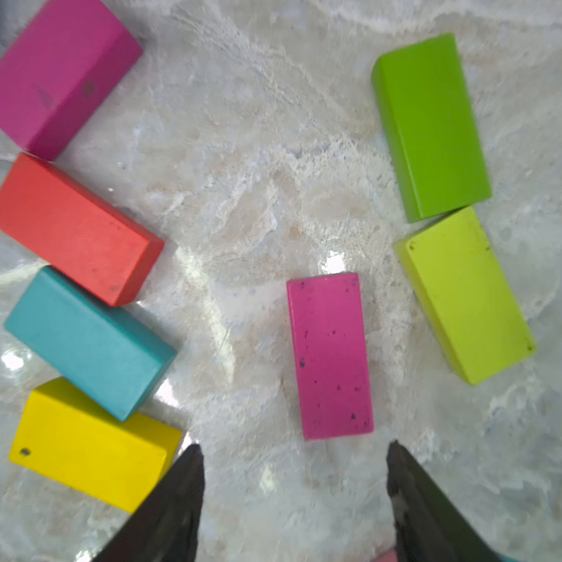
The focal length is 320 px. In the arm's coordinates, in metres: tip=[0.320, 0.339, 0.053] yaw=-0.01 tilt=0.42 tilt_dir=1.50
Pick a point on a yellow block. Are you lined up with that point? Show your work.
Yellow block: at (90, 442)
Spot straight below the gripper: (300, 415)
Gap right in the picture ~ -0.083 m
Gap up in the picture ~ -0.012 m
Picture right, in the arm's axes = (cos(yaw), sin(yaw)) = (cos(-0.01), sin(-0.01)) = (1.000, -0.010)
Picture up, in the arm's axes = (-sin(yaw), cos(yaw)) = (0.010, 1.000)
Move = gap right * picture right + gap up * picture up = -0.083 * (1.000, -0.010) + (-0.012) * (0.010, 1.000) = (-0.083, -0.011) m
Target = tip + move = (0.320, 0.339) + (-0.083, -0.011) = (0.237, 0.328) m
Distance to move = sqrt((-0.083)**2 + (-0.011)**2) = 0.084 m
Lined up (within 0.02 m)? 0.084 >= 0.02, so no
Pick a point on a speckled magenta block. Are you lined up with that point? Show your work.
Speckled magenta block: at (330, 354)
Spot straight below the gripper: (300, 415)
Gap right in the picture ~ 0.012 m
Gap up in the picture ~ 0.022 m
Picture right, in the arm's axes = (cos(yaw), sin(yaw)) = (cos(-0.01), sin(-0.01)) = (1.000, -0.010)
Picture up, in the arm's axes = (-sin(yaw), cos(yaw)) = (0.010, 1.000)
Move = gap right * picture right + gap up * picture up = 0.012 * (1.000, -0.010) + 0.022 * (0.010, 1.000) = (0.012, 0.022) m
Target = tip + move = (0.320, 0.339) + (0.012, 0.022) = (0.332, 0.361) m
Distance to move = sqrt(0.012**2 + 0.022**2) = 0.025 m
Lined up (within 0.02 m)? 0.025 >= 0.02, so no
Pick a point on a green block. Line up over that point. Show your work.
Green block: at (429, 127)
Spot straight below the gripper: (300, 415)
Gap right in the picture ~ 0.048 m
Gap up in the picture ~ 0.102 m
Picture right, in the arm's axes = (cos(yaw), sin(yaw)) = (cos(-0.01), sin(-0.01)) = (1.000, -0.010)
Picture up, in the arm's axes = (-sin(yaw), cos(yaw)) = (0.010, 1.000)
Move = gap right * picture right + gap up * picture up = 0.048 * (1.000, -0.010) + 0.102 * (0.010, 1.000) = (0.049, 0.102) m
Target = tip + move = (0.320, 0.339) + (0.049, 0.102) = (0.369, 0.441) m
Distance to move = sqrt(0.049**2 + 0.102**2) = 0.113 m
Already lined up (within 0.02 m)? 0.113 >= 0.02, so no
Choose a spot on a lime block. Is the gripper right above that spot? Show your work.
Lime block: at (463, 296)
Spot straight below the gripper: (300, 415)
Gap right in the picture ~ 0.063 m
Gap up in the picture ~ 0.044 m
Picture right, in the arm's axes = (cos(yaw), sin(yaw)) = (cos(-0.01), sin(-0.01)) = (1.000, -0.010)
Picture up, in the arm's axes = (-sin(yaw), cos(yaw)) = (0.010, 1.000)
Move = gap right * picture right + gap up * picture up = 0.063 * (1.000, -0.010) + 0.044 * (0.010, 1.000) = (0.063, 0.043) m
Target = tip + move = (0.320, 0.339) + (0.063, 0.043) = (0.383, 0.382) m
Distance to move = sqrt(0.063**2 + 0.043**2) = 0.076 m
Lined up (within 0.02 m)? 0.076 >= 0.02, so no
